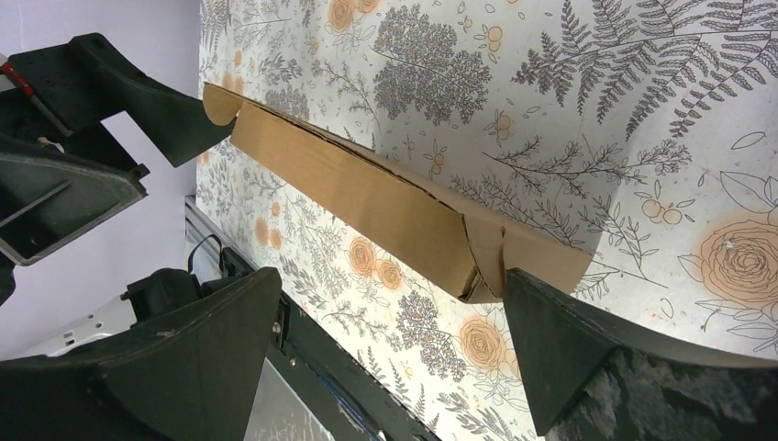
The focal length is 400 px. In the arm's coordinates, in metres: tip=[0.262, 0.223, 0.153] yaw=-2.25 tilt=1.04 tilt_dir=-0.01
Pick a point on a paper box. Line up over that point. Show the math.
Paper box: at (450, 238)
Spot straight below the gripper: (410, 269)
Offset right in the picture: about 0.019 m
Offset up in the picture: about 0.014 m
Picture right, in the arm's axes = (cos(yaw), sin(yaw)) = (cos(-2.25), sin(-2.25)) = (-0.628, -0.778)
Picture up, in the arm's axes = (-sin(yaw), cos(yaw)) = (0.778, -0.628)
Move = offset right * picture right + offset up * picture up = 0.019 * (-0.628, -0.778) + 0.014 * (0.778, -0.628) = (-0.001, -0.024) m
Target = tip + move = (0.262, 0.223) + (-0.001, -0.024) = (0.261, 0.199) m
Length of the move = sqrt((-0.001)^2 + (-0.024)^2) = 0.024 m
Lined up before the move (within 0.02 m)? 0.024 >= 0.02, so no
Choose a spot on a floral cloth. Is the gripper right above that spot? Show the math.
Floral cloth: at (582, 110)
Spot straight below the gripper: (410, 269)
Offset right in the picture: about 0.009 m
Offset up in the picture: about 0.074 m
Picture right, in the arm's axes = (cos(yaw), sin(yaw)) = (cos(-2.25), sin(-2.25)) = (-0.628, -0.778)
Picture up, in the arm's axes = (-sin(yaw), cos(yaw)) = (0.778, -0.628)
Move = offset right * picture right + offset up * picture up = 0.009 * (-0.628, -0.778) + 0.074 * (0.778, -0.628) = (0.052, -0.053) m
Target = tip + move = (0.262, 0.223) + (0.052, -0.053) = (0.314, 0.170) m
Length of the move = sqrt(0.052^2 + (-0.053)^2) = 0.074 m
Lined up (within 0.02 m)? 0.074 >= 0.02, so no
